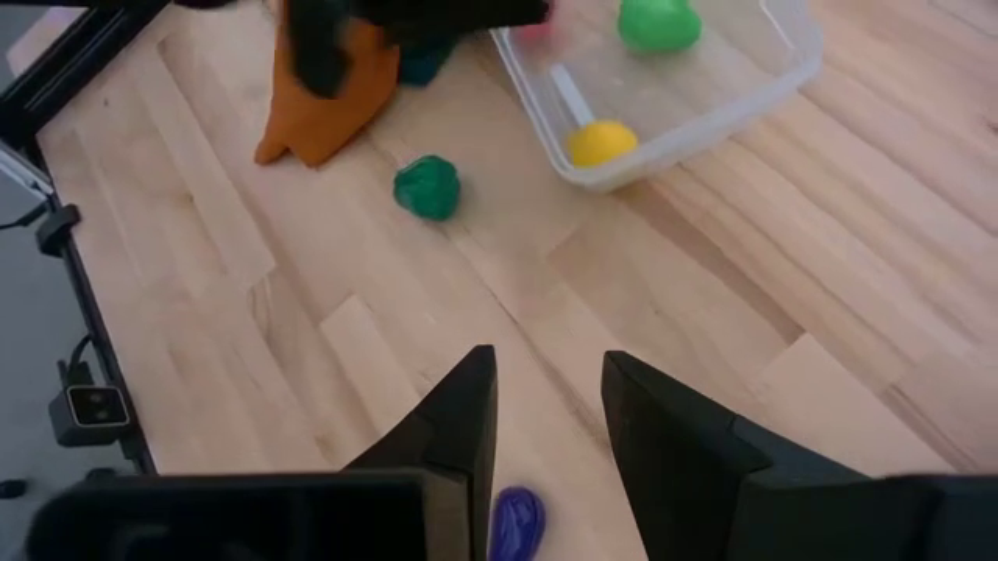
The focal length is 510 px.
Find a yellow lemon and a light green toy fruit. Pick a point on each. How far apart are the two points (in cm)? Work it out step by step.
Yellow lemon: pixel (604, 139), depth ≈ 34.6 cm
Light green toy fruit: pixel (660, 24), depth ≈ 35.7 cm
Difference in the image plane ≈ 9.5 cm
Depth difference = 35.7 - 34.6 = 1.1 cm
Distance = √(difference in the image plane² + depth difference²) = √(9.5² + 1.1²) = 9.6 cm
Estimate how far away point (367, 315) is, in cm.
41.9
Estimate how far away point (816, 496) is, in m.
0.05
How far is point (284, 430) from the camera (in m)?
0.42
